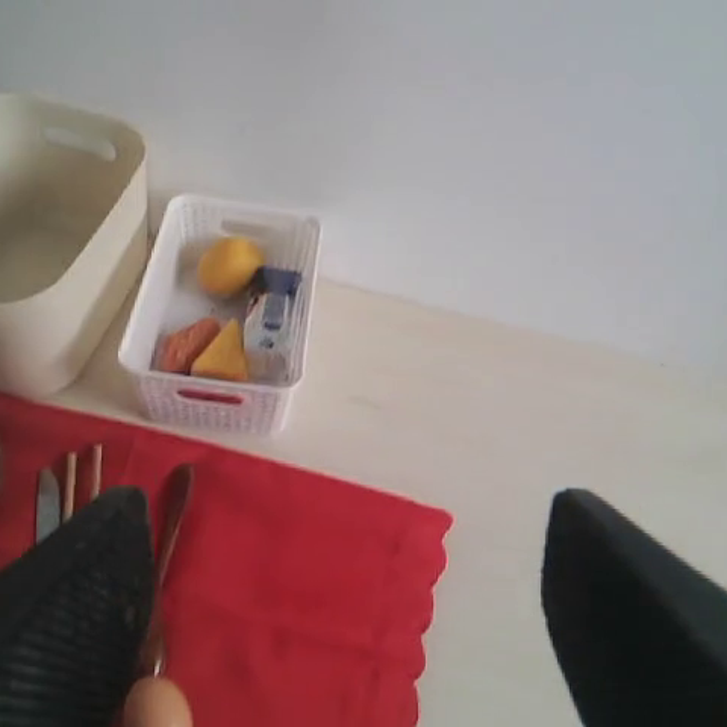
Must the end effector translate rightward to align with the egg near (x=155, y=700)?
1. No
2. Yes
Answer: 1.
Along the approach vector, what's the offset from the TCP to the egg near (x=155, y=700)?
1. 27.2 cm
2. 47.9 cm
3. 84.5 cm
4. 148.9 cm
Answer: 1.
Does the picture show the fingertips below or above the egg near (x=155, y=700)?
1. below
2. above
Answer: 2.
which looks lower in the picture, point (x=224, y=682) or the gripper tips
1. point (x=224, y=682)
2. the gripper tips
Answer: 1.
